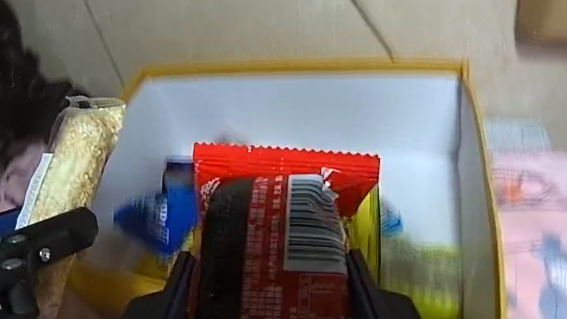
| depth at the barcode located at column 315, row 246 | 11 centimeters. |
